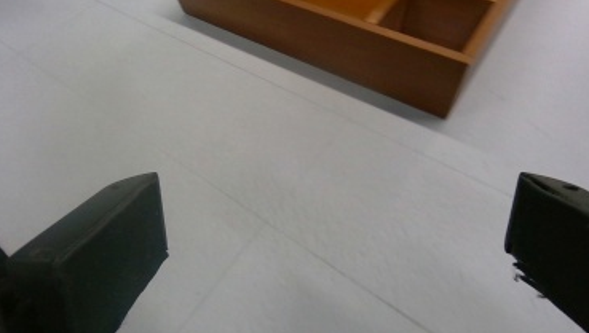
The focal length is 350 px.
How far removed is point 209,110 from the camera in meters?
0.264

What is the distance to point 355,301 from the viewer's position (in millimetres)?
183

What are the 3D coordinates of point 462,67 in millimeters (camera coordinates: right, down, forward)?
(96, -57, 196)

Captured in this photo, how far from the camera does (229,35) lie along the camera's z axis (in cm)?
30.7

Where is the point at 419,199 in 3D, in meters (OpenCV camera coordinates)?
(0.075, 0.020, 0.208)

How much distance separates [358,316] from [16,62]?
0.367 meters

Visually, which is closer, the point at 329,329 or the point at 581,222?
the point at 581,222

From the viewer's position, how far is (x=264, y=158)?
0.236m

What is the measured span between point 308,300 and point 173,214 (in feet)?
0.333

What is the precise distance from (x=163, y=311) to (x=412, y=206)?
15.4 cm

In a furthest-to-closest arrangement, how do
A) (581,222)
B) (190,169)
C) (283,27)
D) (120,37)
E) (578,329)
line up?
(120,37) > (283,27) > (190,169) > (578,329) > (581,222)

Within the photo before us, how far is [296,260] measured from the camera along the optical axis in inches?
7.79

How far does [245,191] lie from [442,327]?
13.5 cm

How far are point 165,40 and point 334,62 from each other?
0.161 metres

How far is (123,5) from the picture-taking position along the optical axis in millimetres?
353

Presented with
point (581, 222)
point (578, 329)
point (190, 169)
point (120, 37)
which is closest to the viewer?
point (581, 222)

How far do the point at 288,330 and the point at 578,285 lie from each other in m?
0.139

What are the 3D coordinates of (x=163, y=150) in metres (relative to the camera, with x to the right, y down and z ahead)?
(-0.093, -0.011, 0.250)

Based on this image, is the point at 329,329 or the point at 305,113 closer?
the point at 329,329

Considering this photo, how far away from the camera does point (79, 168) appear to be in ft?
0.826

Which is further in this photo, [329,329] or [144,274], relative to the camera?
[329,329]

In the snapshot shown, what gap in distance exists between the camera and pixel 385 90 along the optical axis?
0.811 feet

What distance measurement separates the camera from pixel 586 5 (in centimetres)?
28.0
